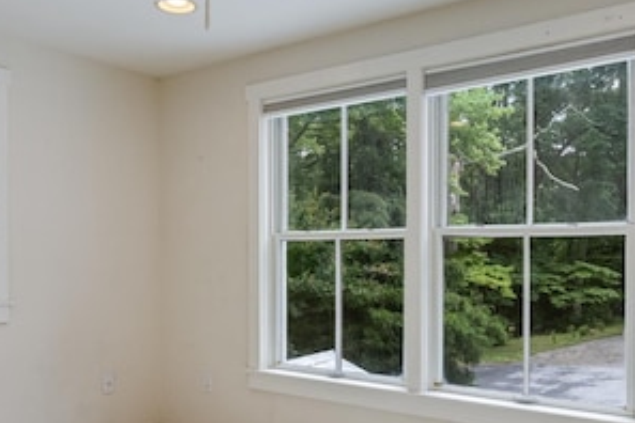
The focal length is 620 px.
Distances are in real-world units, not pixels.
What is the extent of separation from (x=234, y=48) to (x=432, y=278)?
1769 millimetres

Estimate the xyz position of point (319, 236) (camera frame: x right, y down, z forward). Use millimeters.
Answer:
(13, 151, 3592)

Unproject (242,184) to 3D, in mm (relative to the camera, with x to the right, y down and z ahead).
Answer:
(-455, -151, 3829)

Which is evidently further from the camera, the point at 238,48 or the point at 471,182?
the point at 238,48

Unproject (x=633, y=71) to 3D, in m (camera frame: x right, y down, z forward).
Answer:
(1.31, -0.57, 2.65)

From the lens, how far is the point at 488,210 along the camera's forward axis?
3036 mm

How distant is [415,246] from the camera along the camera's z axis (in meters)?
3.14

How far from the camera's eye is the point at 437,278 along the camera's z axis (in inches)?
124

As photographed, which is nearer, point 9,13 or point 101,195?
point 9,13

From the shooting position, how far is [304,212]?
3.72 metres

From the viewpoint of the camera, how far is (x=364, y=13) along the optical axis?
3.23 m

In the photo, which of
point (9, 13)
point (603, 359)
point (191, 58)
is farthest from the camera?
point (191, 58)

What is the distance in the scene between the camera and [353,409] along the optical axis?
3288 mm

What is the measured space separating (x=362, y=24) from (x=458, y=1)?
54cm

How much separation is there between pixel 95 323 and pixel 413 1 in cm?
262

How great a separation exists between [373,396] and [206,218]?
5.19ft

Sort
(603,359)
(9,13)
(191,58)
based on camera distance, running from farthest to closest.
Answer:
(191,58)
(9,13)
(603,359)

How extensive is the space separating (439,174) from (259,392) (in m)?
1.67

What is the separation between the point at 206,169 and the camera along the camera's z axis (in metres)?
4.03

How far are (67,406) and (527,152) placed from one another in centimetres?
294

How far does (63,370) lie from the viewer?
11.9ft

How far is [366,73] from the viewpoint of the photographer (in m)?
3.36
